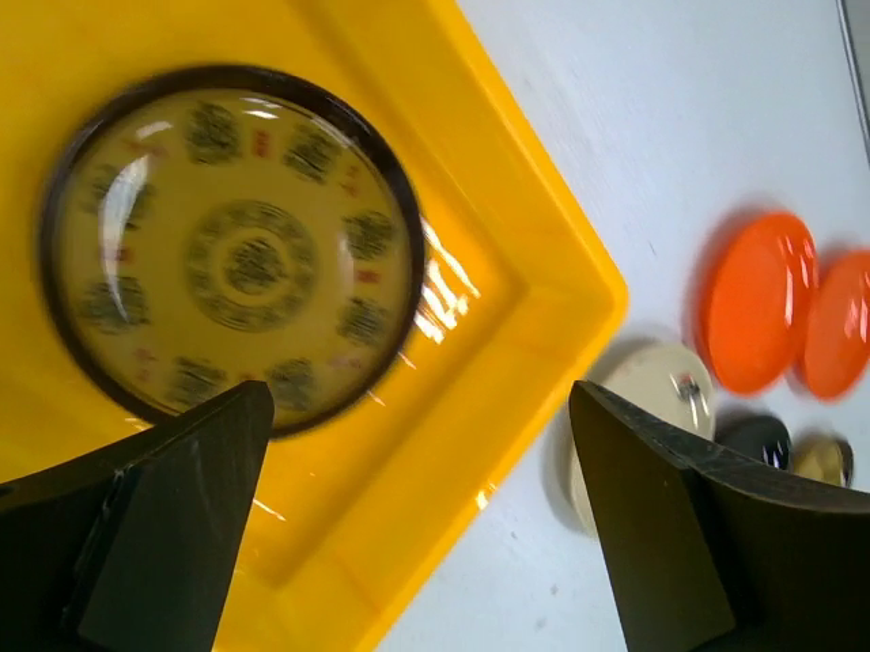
With sorted(objs, key=lambda o: -o.x), would the orange plate at (x=763, y=285) appear after or before a detection at the image's centre column?
Answer:
before
Using clock directions with 12 straight ahead, is the dark gold-patterned plate at (x=231, y=234) nearer 9 o'clock or 3 o'clock for someone behind the camera facing the same way?
Answer:
9 o'clock
Which half of a mirrored copy of this photo contains the dark gold-patterned plate at (x=231, y=234), left or right?
Answer:
right
